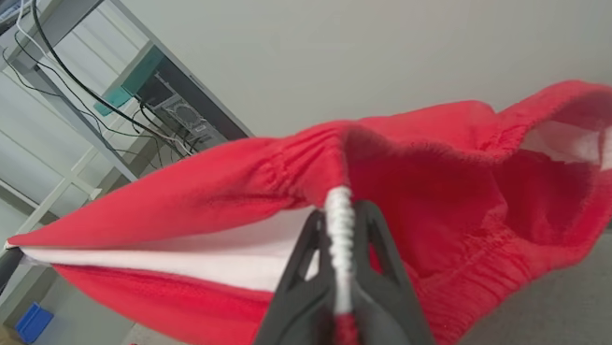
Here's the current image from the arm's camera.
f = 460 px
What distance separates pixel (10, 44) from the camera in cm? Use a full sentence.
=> The z-distance from the camera to pixel (10, 44) is 106.5 centimetres.
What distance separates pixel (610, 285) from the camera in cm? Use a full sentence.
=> The z-distance from the camera to pixel (610, 285) is 28.4 centimetres.
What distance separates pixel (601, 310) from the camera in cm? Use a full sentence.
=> The z-distance from the camera to pixel (601, 310) is 27.4 centimetres.
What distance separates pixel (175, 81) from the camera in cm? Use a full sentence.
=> The z-distance from the camera to pixel (175, 81) is 134.3 centimetres.
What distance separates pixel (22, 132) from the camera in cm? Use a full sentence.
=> The z-distance from the camera to pixel (22, 132) is 186.4 centimetres.
